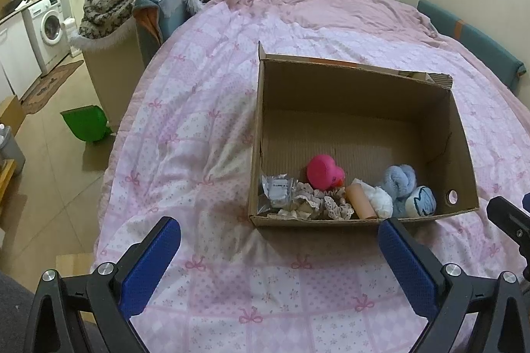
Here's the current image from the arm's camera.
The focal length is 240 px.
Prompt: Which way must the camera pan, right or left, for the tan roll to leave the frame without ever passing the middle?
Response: left

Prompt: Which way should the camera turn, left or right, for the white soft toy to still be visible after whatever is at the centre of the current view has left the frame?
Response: right

